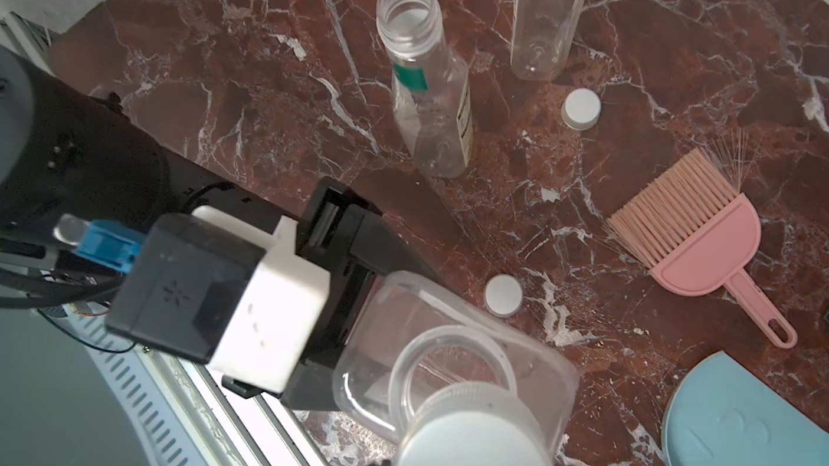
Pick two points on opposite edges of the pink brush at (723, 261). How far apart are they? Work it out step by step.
Actual size ≈ 9.9 cm
Opposite edges: (686, 295), (760, 229)
Size in pixels = sqrt((760 - 686)^2 + (295 - 229)^2) = 99 px
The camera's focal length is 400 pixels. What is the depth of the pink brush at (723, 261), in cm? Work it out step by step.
Depth = focal length * actual size / size in pixels = 400 * 9.9 / 99 = 40.0 cm
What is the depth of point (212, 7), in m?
0.488
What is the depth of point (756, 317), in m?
0.387
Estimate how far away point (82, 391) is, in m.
0.416
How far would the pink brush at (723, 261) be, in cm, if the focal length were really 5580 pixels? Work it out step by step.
Depth = focal length * actual size / size in pixels = 5580 * 9.9 / 99 = 558.0 cm
